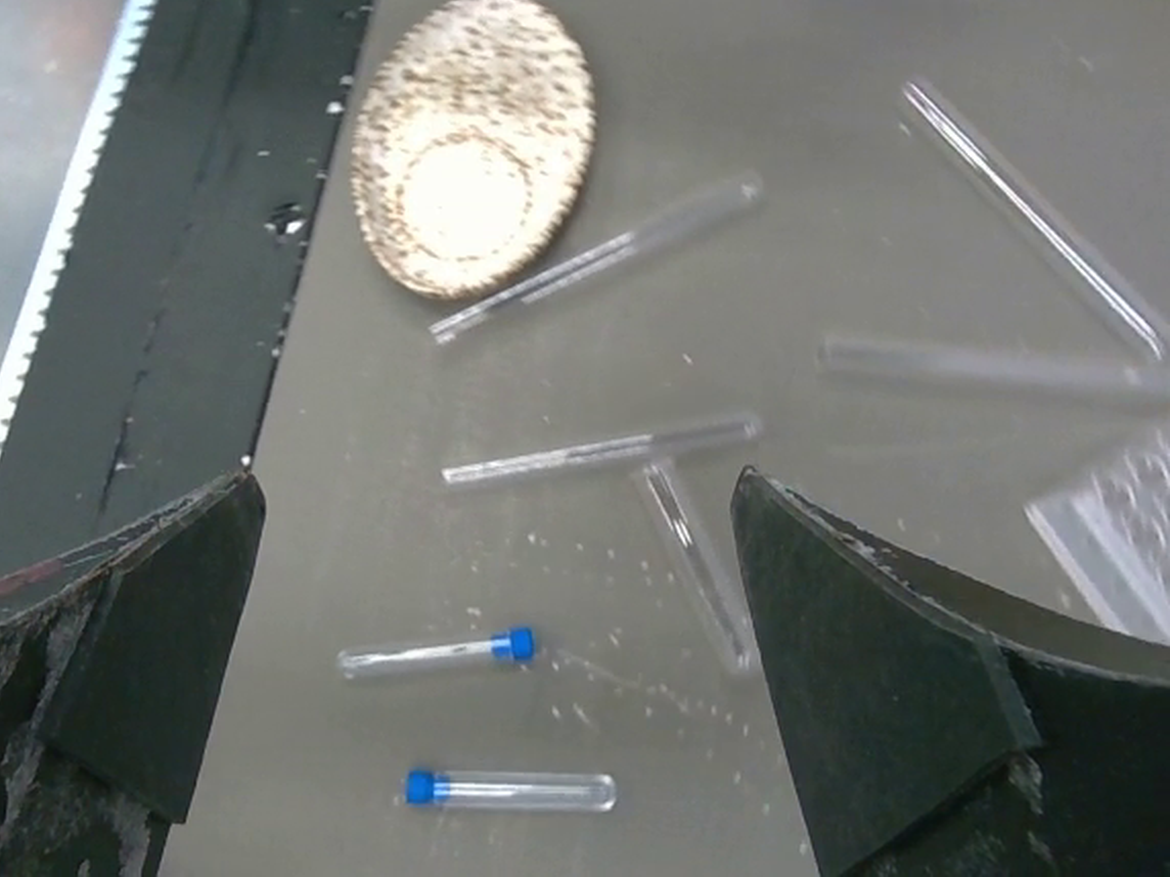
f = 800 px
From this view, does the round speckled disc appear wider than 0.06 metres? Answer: Yes
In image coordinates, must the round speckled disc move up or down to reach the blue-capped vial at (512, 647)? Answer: down
